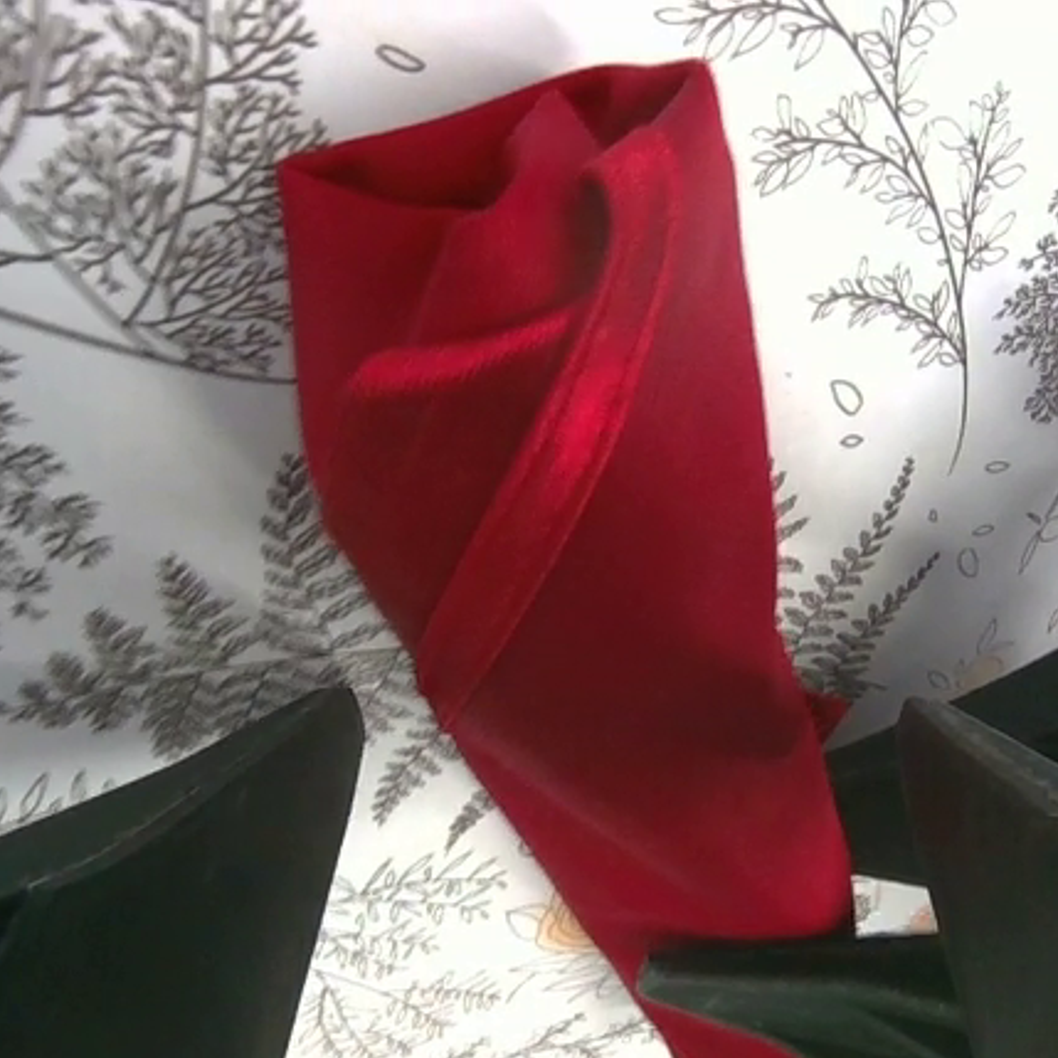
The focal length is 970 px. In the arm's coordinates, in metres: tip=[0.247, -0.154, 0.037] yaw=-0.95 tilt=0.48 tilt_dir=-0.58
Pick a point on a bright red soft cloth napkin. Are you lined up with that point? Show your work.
Bright red soft cloth napkin: at (531, 393)
Where the gripper would land: (574, 635)
Error right in the image ≈ -0.013 m
Error up in the image ≈ 0.061 m
Image right, in the arm's axes = (cos(yaw), sin(yaw)) = (cos(-0.95), sin(-0.95)) = (0.582, -0.813)
Image up, in the arm's axes = (-sin(yaw), cos(yaw)) = (0.813, 0.582)
Move = error right × image right + error up × image up = -0.013 × (0.582, -0.813) + 0.061 × (0.813, 0.582) = (0.042, 0.046) m
New position = tip + move = (0.247, -0.154) + (0.042, 0.046) = (0.289, -0.108) m
Distance to move = √(0.042² + 0.046²) = 0.062 m
Lined up (within 0.02 m)? 0.062 ≥ 0.02, so no
